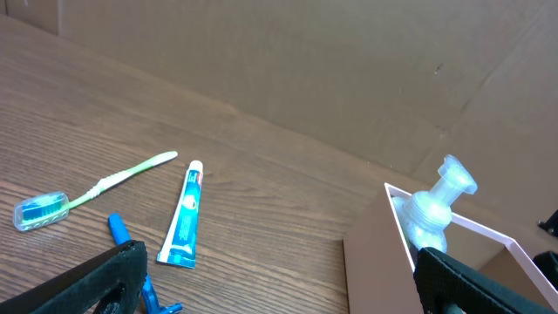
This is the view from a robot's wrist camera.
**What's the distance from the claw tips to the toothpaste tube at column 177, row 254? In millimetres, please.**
About 197 millimetres straight-line.

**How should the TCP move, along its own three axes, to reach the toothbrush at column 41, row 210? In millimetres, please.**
In the end effector's own frame, reaching the toothbrush at column 41, row 210 takes a move of 199 millimetres to the left, 71 millimetres down and 120 millimetres forward.

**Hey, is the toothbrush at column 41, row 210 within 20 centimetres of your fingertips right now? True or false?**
false

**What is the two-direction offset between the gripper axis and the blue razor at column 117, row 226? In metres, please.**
In the gripper's own frame, pointing the fingers straight at the blue razor at column 117, row 226 calls for a shift of 0.146 metres to the left and 0.095 metres down.

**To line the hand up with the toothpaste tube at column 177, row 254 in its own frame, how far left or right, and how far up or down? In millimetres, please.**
Move 93 millimetres to the left and 122 millimetres down.

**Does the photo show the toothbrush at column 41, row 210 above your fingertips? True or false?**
True.

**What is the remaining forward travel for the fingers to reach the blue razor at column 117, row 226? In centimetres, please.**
Roughly 13.0 centimetres ahead of the tips.

